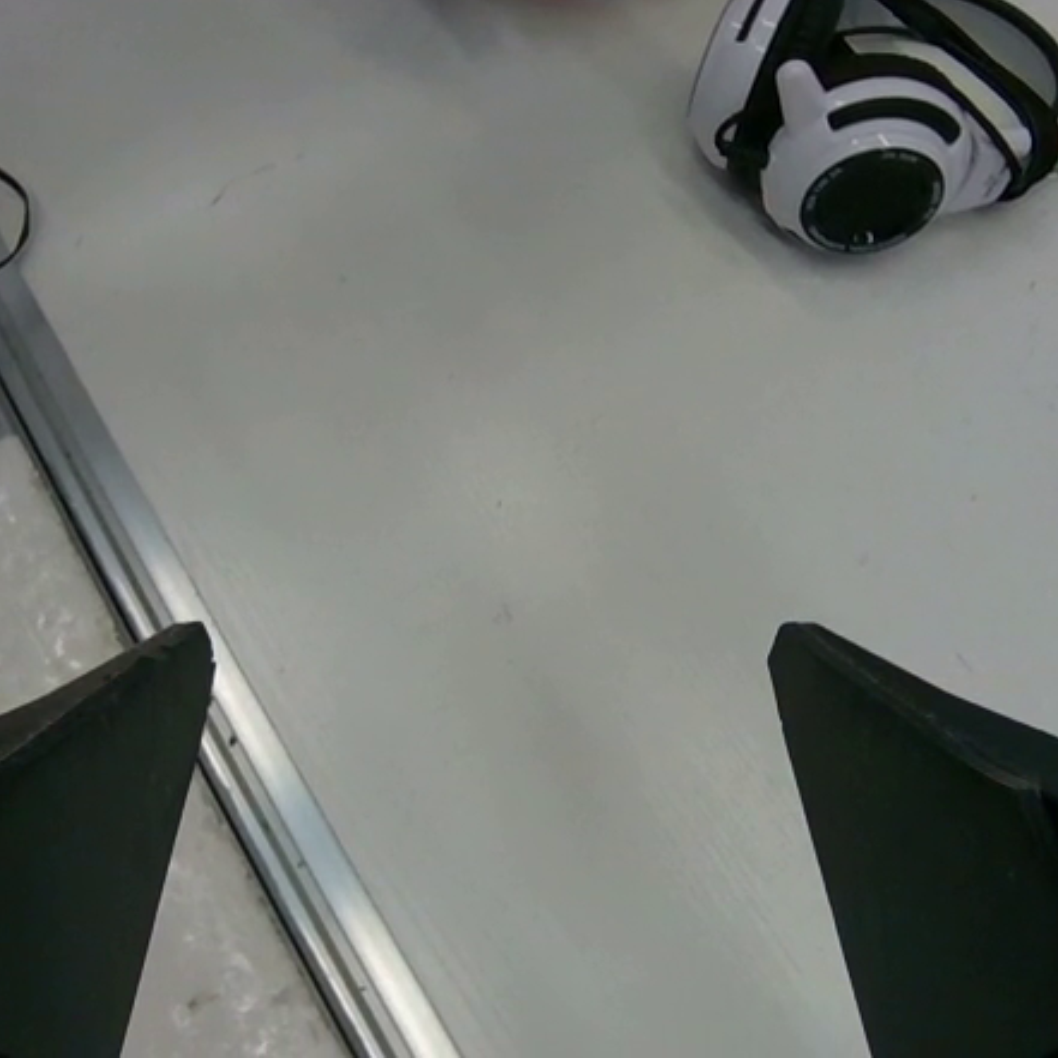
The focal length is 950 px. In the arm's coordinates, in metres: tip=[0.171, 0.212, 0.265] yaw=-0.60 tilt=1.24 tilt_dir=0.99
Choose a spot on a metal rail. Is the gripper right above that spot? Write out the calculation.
Metal rail: pixel (128, 555)
Where the gripper would land: (534, 797)
Error right in the picture ≈ -0.195 m
Error up in the picture ≈ 0.115 m
Picture right, in the arm's axes = (cos(yaw), sin(yaw)) = (cos(-0.60), sin(-0.60)) = (0.825, -0.565)
Picture up, in the arm's axes = (-sin(yaw), cos(yaw)) = (0.565, 0.825)
Move = error right × picture right + error up × picture up = -0.195 × (0.825, -0.565) + 0.115 × (0.565, 0.825) = (-0.096, 0.205) m
Target = tip + move = (0.171, 0.212) + (-0.096, 0.205) = (0.075, 0.417) m
Distance to move = √((-0.096)² + 0.205²) = 0.226 m
Lined up (within 0.02 m)? 0.226 ≥ 0.02, so no
